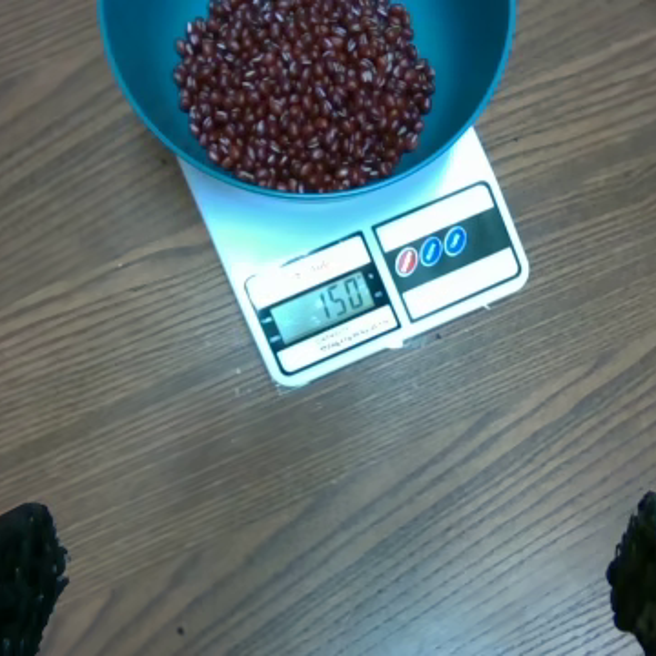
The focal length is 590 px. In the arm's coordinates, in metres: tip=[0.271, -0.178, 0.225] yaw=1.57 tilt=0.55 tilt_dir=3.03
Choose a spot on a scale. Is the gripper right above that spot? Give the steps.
Scale: pixel (358, 270)
Going straight down, the gripper lands at: (319, 428)
Error right in the image ~ 0.019 m
Error up in the image ~ 0.084 m
Image right, in the arm's axes = (cos(yaw), sin(yaw)) = (cos(1.57), sin(1.57)) = (0.001, 1.000)
Image up, in the arm's axes = (-sin(yaw), cos(yaw)) = (-1.000, 0.001)
Move = error right * image right + error up * image up = 0.019 * (0.001, 1.000) + 0.084 * (-1.000, 0.001) = (-0.084, 0.019) m
Goal = tip + move = (0.271, -0.178) + (-0.084, 0.019) = (0.187, -0.159) m
Distance to move = sqrt((-0.084)**2 + 0.019**2) = 0.086 m
Lined up (within 0.02 m)? 0.086 >= 0.02, so no
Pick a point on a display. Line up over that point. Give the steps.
Display: pixel (321, 308)
Going straight down, the gripper lands at: (319, 428)
Error right in the image ~ 0.000 m
Error up in the image ~ 0.064 m
Image right, in the arm's axes = (cos(yaw), sin(yaw)) = (cos(1.57), sin(1.57)) = (0.001, 1.000)
Image up, in the arm's axes = (-sin(yaw), cos(yaw)) = (-1.000, 0.001)
Move = error right * image right + error up * image up = 0.000 * (0.001, 1.000) + 0.064 * (-1.000, 0.001) = (-0.064, 0.000) m
Goal = tip + move = (0.271, -0.178) + (-0.064, 0.000) = (0.207, -0.178) m
Distance to move = sqrt((-0.064)**2 + 0.000**2) = 0.064 m
Lined up before the move (within 0.02 m)? 0.064 >= 0.02, so no
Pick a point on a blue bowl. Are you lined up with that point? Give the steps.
Blue bowl: pixel (463, 28)
Going straight down, the gripper lands at: (319, 428)
Error right in the image ~ 0.065 m
Error up in the image ~ 0.193 m
Image right, in the arm's axes = (cos(yaw), sin(yaw)) = (cos(1.57), sin(1.57)) = (0.001, 1.000)
Image up, in the arm's axes = (-sin(yaw), cos(yaw)) = (-1.000, 0.001)
Move = error right * image right + error up * image up = 0.065 * (0.001, 1.000) + 0.193 * (-1.000, 0.001) = (-0.193, 0.065) m
Goal = tip + move = (0.271, -0.178) + (-0.193, 0.065) = (0.078, -0.113) m
Distance to move = sqrt((-0.193)**2 + 0.065**2) = 0.204 m
Lined up (within 0.02 m)? 0.204 >= 0.02, so no
